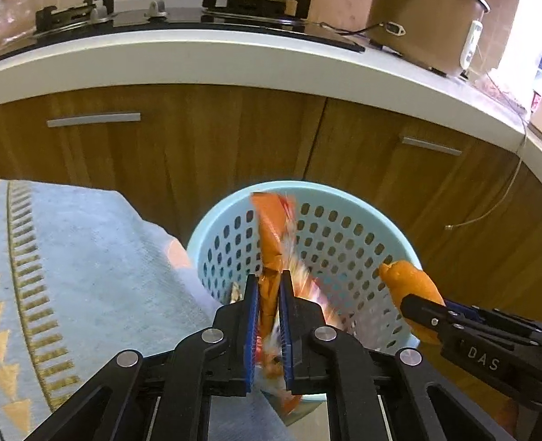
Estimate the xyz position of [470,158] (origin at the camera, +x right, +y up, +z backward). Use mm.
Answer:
(377, 114, -407)

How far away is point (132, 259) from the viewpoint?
18.3 centimetres

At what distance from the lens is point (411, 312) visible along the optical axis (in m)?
0.173

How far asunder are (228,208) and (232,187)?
0.095 m

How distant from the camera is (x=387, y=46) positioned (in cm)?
45.1

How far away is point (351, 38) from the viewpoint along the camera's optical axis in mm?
469

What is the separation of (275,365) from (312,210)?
281 millimetres

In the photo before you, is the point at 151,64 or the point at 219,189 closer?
the point at 151,64

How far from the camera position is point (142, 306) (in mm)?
163

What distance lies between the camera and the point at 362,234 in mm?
367

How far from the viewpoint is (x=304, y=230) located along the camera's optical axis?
0.409m

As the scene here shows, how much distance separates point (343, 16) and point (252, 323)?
842mm

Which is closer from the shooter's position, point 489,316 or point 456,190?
point 489,316

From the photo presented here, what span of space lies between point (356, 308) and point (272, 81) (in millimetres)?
339

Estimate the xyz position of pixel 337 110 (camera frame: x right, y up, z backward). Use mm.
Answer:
(87, 141, -327)

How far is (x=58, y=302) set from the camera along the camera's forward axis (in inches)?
5.72

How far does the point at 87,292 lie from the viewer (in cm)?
15.8

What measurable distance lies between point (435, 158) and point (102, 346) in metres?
0.509

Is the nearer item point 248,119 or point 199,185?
point 248,119

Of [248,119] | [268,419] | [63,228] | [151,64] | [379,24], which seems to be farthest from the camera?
[379,24]

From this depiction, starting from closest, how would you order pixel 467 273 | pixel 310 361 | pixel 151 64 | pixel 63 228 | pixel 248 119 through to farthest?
pixel 310 361, pixel 63 228, pixel 151 64, pixel 248 119, pixel 467 273

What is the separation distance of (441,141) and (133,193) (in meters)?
0.500

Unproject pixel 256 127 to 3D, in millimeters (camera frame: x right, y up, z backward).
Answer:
(-19, 117, -334)
